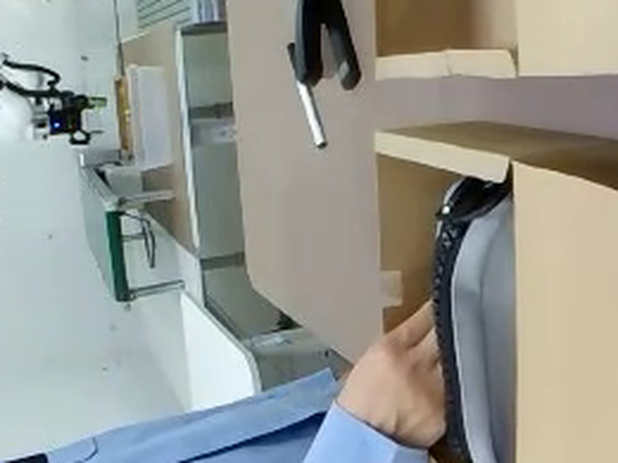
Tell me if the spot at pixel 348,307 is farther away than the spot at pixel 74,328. no
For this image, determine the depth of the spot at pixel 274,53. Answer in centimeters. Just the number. 105
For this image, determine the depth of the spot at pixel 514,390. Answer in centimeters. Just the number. 50
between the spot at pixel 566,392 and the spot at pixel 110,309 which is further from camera spot at pixel 110,309
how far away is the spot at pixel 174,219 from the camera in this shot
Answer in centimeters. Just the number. 226
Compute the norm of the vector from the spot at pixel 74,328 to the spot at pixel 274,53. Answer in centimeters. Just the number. 294
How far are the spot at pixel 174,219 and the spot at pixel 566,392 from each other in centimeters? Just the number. 190
